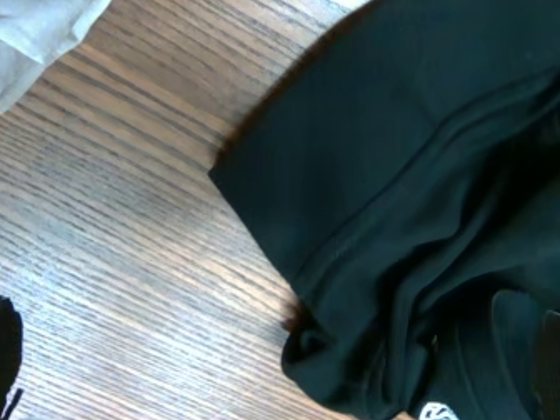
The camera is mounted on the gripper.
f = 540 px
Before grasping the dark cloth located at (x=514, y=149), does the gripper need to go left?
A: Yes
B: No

B: No

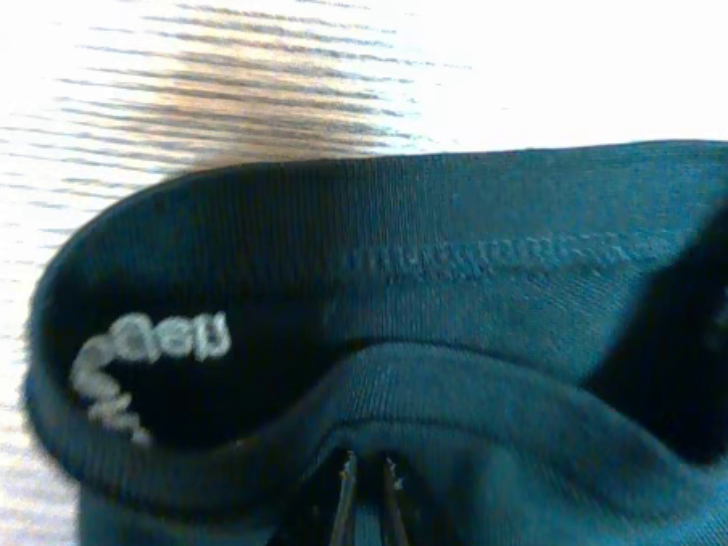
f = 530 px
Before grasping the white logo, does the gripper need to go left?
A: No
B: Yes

B: Yes

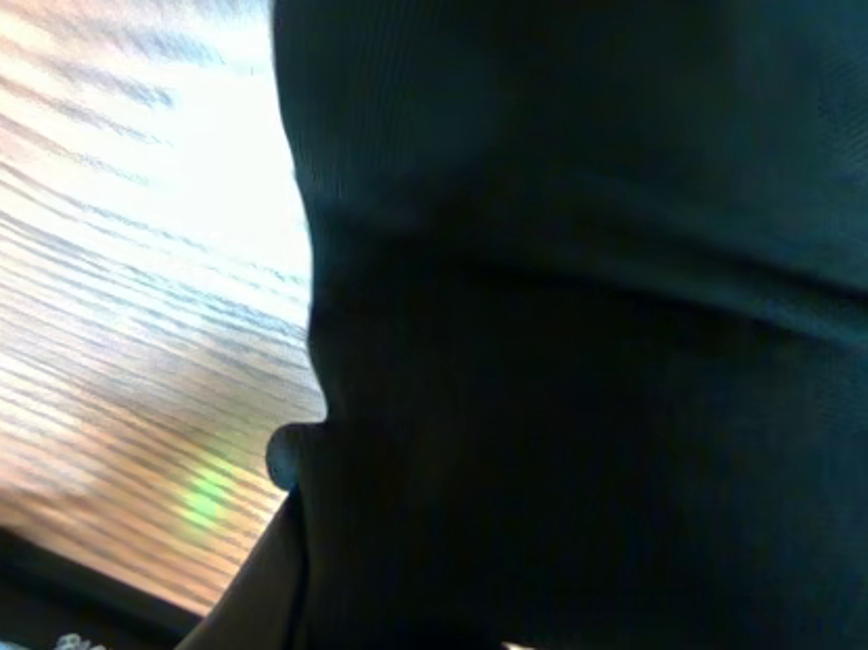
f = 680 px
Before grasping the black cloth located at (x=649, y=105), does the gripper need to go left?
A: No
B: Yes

A: No

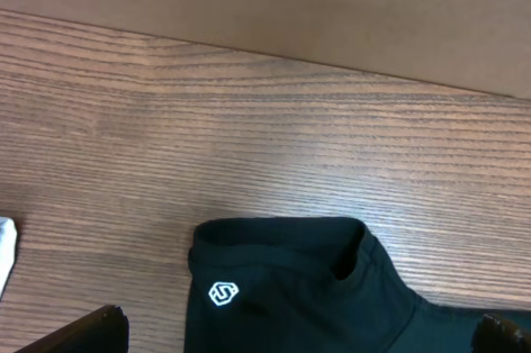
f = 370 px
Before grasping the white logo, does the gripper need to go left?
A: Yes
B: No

A: Yes

